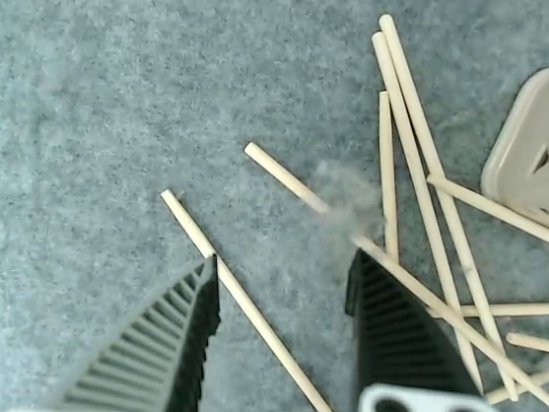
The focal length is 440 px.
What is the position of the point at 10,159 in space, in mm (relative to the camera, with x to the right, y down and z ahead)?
(-110, -19, 185)

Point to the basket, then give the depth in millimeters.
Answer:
(544, 146), 166 millimeters

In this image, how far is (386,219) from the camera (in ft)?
0.65

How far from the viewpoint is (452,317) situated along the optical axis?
201mm

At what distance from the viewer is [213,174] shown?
0.19m

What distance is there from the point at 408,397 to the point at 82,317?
163 millimetres

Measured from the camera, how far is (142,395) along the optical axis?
3.18 inches

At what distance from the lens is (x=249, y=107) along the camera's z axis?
0.19 m

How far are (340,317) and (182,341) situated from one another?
0.397 feet

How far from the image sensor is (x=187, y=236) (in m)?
0.19

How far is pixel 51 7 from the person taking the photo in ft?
0.58

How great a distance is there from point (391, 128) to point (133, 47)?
4.42 inches

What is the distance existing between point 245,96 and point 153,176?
0.05 meters

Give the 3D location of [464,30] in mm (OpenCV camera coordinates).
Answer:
(78, -72, 187)

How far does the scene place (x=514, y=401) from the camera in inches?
8.41
